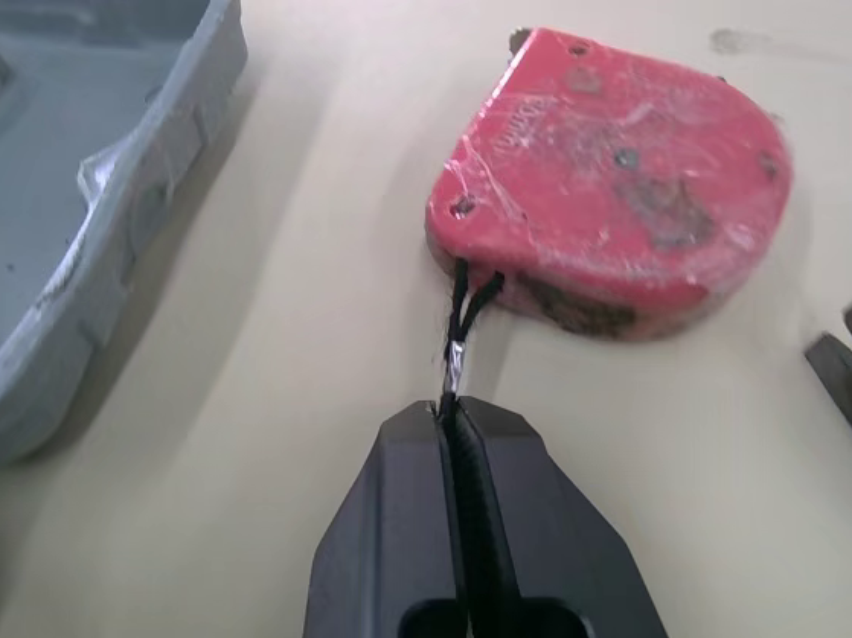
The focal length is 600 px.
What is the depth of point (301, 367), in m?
0.106
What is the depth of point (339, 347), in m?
0.108
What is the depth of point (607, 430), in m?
0.099
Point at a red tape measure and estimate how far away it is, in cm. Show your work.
Position in the image: (611, 174)
Opposite edges: (471, 120), (759, 260)
Apparent size = sqrt((759 - 471)^2 + (260 - 120)^2) = 320 px
Physical size: about 5.8 cm
Distance from the camera = focal length * physical size / apparent size = 600 * 5.8 / 320 = 10.9 cm
